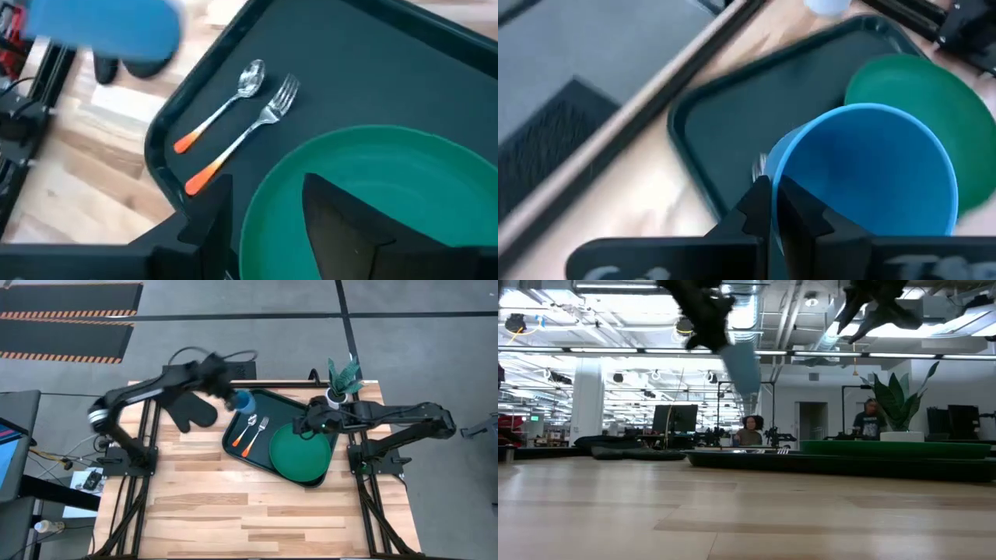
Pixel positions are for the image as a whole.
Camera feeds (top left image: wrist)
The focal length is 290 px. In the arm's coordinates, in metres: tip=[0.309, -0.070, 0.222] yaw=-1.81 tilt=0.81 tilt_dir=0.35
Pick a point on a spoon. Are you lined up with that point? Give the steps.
Spoon: at (250, 79)
Where the gripper would land if lowered straight down: (360, 209)
Error right in the picture ≈ -0.111 m
Error up in the picture ≈ 0.164 m
Picture right, in the arm's axes = (cos(yaw), sin(yaw)) = (cos(-1.81), sin(-1.81)) = (-0.237, -0.972)
Picture up, in the arm's axes = (-sin(yaw), cos(yaw)) = (0.972, -0.237)
Move = error right * picture right + error up * picture up = -0.111 * (-0.237, -0.972) + 0.164 * (0.972, -0.237) = (0.186, 0.069) m
New position = tip + move = (0.309, -0.070) + (0.186, 0.069) = (0.495, -0.001) m
Distance to move = sqrt(0.186^2 + 0.069^2) = 0.198 m
Lined up (within 0.02 m)? 0.198 >= 0.02, so no
